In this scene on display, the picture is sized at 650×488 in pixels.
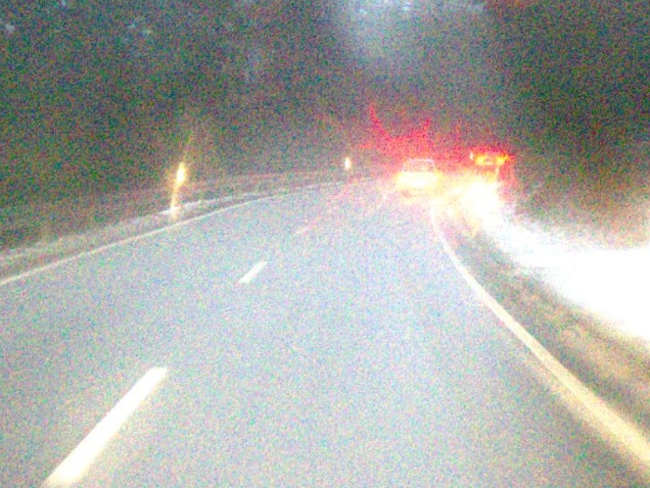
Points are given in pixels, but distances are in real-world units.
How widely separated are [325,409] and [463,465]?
5.42 ft

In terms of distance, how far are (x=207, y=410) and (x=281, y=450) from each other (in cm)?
161

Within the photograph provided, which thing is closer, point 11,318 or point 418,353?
point 418,353

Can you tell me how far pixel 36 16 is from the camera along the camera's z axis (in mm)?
56483

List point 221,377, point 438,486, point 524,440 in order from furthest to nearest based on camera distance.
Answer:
1. point 221,377
2. point 524,440
3. point 438,486

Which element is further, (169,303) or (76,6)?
(76,6)

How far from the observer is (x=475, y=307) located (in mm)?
17378

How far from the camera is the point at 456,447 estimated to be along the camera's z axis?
336 inches

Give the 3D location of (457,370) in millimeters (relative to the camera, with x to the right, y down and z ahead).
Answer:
(1009, 917, 12083)

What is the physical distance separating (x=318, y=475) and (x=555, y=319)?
8704mm

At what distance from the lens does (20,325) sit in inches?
595

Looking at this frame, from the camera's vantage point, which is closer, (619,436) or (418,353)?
(619,436)

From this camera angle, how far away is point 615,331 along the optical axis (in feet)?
44.7

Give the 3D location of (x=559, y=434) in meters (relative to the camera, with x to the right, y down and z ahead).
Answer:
(1.34, 1.04, 9.07)

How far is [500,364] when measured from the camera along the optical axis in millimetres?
12120

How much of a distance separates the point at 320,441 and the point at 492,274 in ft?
44.9

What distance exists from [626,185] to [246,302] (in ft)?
47.3

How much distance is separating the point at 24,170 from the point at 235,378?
33.3 metres

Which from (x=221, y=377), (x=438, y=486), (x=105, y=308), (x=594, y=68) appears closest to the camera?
(x=438, y=486)

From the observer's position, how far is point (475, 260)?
84.5ft

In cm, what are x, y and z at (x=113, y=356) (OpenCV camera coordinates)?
(-161, 81, 1218)

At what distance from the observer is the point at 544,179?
5079cm

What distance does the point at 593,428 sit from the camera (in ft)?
31.0
